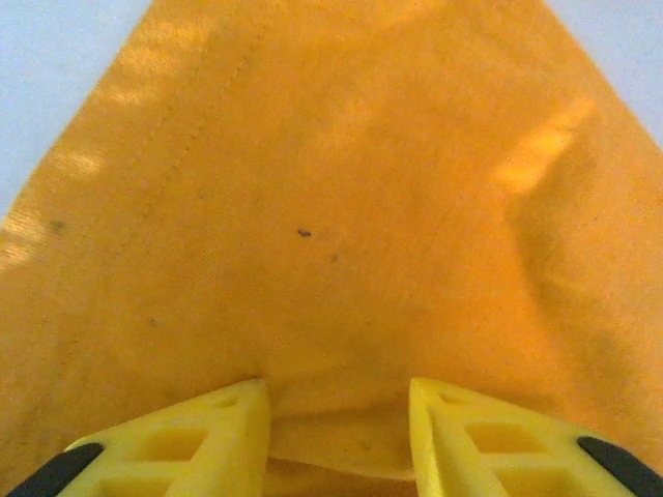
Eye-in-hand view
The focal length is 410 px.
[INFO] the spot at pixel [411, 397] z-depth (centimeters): 9.0
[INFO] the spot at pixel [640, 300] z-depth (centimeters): 10.7
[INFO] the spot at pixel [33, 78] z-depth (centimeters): 7.9
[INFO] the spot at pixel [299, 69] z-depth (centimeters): 8.8
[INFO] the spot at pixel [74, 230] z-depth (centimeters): 8.1
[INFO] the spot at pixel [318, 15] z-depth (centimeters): 8.8
